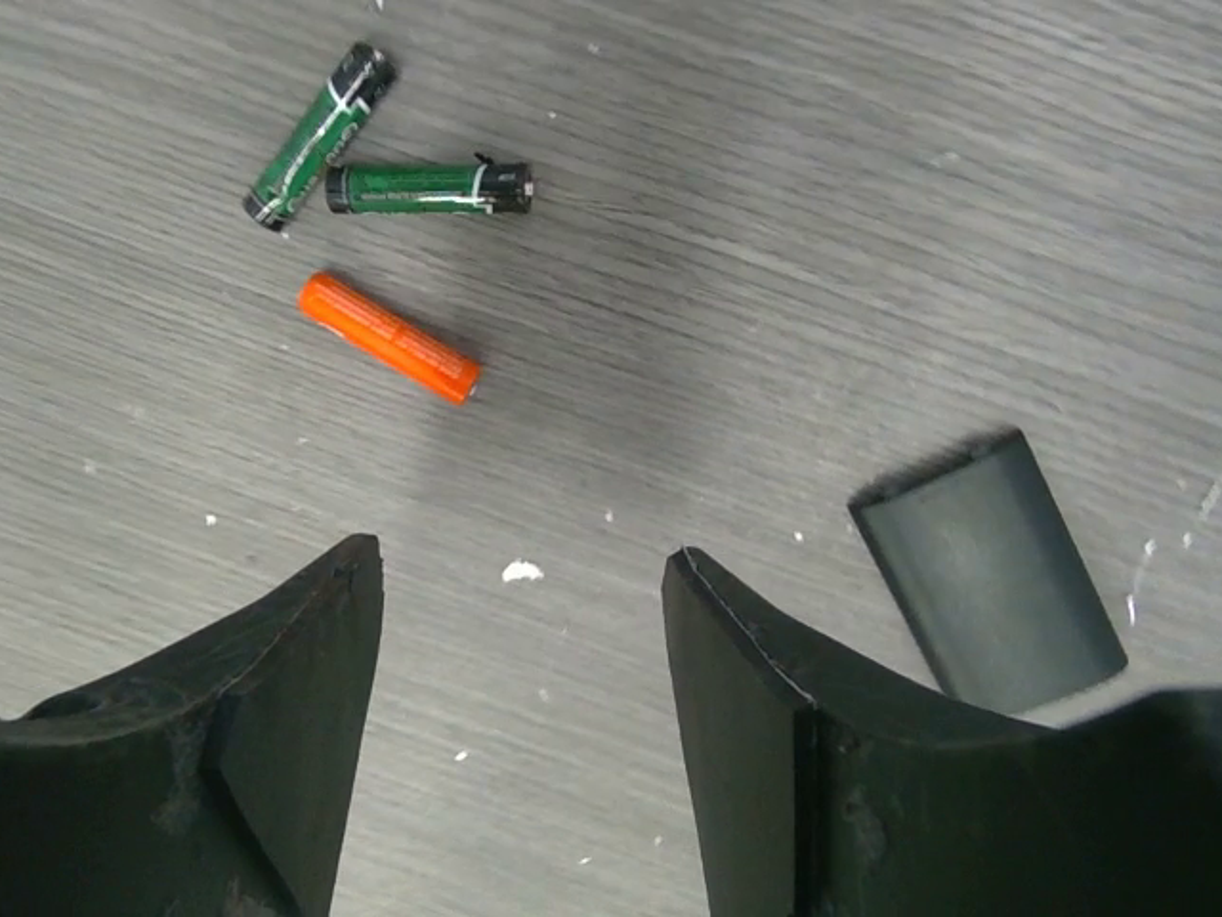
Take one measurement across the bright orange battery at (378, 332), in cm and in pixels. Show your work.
Real size ~ 4.3 cm
Opposite edges: (303, 287), (472, 388)
Apparent size = sqrt((472 - 303)**2 + (388 - 287)**2) = 197 px
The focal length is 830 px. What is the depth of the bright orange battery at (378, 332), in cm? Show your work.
Depth = focal length * real size / apparent size = 830 * 4.3 / 197 = 18.1 cm
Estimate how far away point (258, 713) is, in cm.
8.1
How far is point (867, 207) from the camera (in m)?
0.167
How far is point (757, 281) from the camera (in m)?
0.176
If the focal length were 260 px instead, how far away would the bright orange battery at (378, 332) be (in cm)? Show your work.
Depth = focal length * real size / apparent size = 260 * 4.3 / 197 = 5.7 cm
